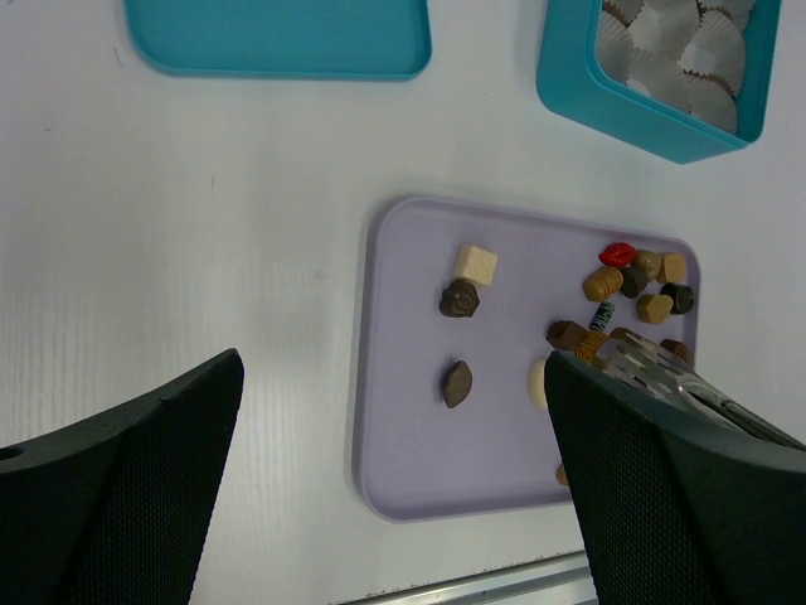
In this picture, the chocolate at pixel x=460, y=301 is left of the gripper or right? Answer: My answer: right.
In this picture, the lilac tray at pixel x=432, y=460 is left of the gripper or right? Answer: My answer: right.
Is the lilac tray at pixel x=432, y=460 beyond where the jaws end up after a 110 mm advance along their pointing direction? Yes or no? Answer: No.
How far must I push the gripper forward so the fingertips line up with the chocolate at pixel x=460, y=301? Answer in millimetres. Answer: It's 135 mm.
